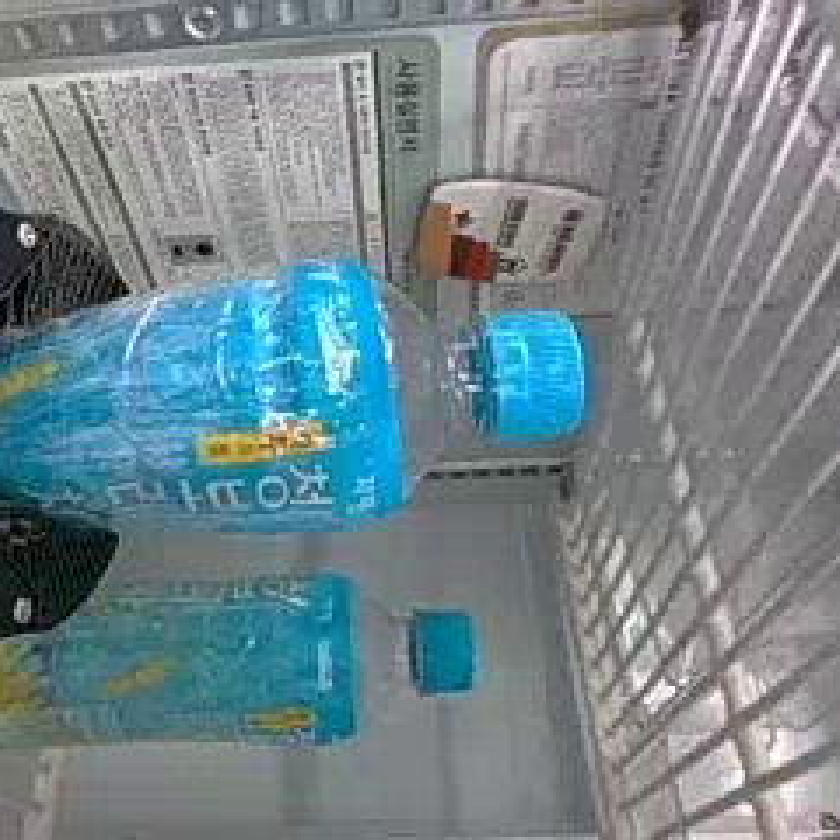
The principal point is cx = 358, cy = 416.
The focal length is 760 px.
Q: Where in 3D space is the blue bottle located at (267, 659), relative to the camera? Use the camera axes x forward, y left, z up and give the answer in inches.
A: (10.7, 1.3, -3.4)
